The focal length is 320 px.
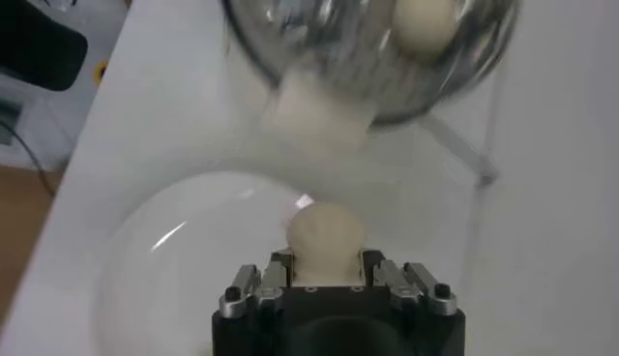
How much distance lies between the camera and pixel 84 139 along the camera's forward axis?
15.68 inches

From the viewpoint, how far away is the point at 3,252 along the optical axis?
97.7 cm

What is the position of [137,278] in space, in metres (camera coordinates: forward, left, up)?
(0.394, 0.217, -0.117)

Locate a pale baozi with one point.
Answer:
(327, 235)

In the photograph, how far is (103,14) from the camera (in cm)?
87.6

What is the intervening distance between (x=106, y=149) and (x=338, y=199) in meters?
0.320

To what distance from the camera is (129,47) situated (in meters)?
0.424

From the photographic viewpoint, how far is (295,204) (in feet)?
1.493

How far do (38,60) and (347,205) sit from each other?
853 millimetres

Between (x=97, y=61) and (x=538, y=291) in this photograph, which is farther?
(x=97, y=61)

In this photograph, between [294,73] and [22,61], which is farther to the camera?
[22,61]

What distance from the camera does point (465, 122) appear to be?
0.570 metres

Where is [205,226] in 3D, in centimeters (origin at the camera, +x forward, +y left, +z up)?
(42.2, 14.1, -5.7)

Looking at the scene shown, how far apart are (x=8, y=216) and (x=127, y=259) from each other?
3.081 ft

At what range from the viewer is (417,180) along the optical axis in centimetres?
53.1

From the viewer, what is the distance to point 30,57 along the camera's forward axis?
0.765m

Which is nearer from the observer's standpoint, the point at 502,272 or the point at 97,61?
the point at 502,272

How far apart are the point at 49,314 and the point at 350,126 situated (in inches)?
16.03
